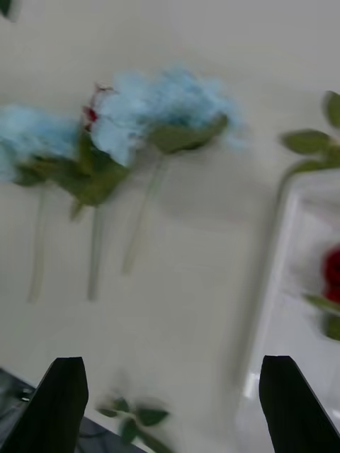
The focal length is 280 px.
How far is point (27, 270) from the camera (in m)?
0.462
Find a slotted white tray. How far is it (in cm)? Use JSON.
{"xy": [308, 217], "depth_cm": 36.0}
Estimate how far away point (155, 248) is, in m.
0.414
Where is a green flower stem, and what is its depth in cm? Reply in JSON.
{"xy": [131, 250], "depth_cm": 42.2}
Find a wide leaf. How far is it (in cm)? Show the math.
Pixel: (304, 140)
Opposite edges: (305, 129), (305, 153)
Span in pixels = 153 - 129 = 24 px
Actual span ≈ 3.1 cm
Depth = focal length · actual span / span in pixels = 280 · 3.1 / 24 = 36.2 cm
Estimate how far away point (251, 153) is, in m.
0.373
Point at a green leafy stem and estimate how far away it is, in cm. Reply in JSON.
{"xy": [134, 422], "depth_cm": 44.8}
